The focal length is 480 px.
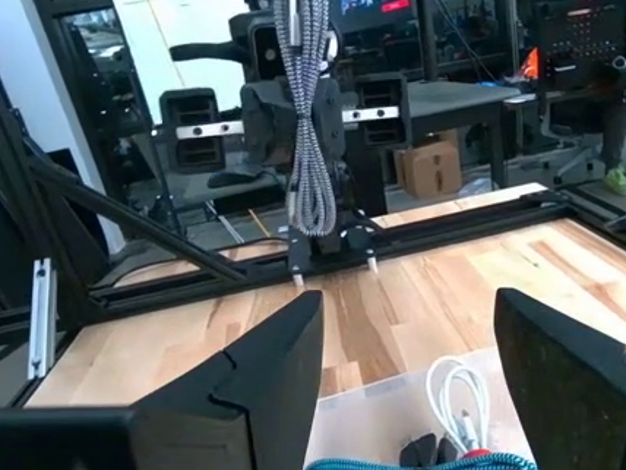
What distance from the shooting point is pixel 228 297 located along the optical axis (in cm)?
69.8

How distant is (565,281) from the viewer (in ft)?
1.75

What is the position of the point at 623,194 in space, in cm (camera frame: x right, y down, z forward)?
(195.1, -25.6, 273.8)

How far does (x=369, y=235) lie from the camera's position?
2.385 feet

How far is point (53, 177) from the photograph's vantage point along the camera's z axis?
2.113 ft

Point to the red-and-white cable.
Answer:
(462, 400)

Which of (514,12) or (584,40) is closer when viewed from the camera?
(584,40)

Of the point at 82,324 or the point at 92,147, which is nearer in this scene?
the point at 82,324

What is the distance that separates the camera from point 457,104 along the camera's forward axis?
1.07m

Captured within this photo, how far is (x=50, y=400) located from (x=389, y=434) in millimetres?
386

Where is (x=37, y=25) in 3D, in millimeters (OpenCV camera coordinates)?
(-1769, -1355, 3231)

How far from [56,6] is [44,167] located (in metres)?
3.35

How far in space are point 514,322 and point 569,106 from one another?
2919 mm

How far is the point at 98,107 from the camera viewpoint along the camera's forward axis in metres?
3.52

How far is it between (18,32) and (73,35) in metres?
0.36

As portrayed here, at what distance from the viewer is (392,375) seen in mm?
455

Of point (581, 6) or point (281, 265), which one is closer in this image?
point (281, 265)

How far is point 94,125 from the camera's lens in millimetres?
3552
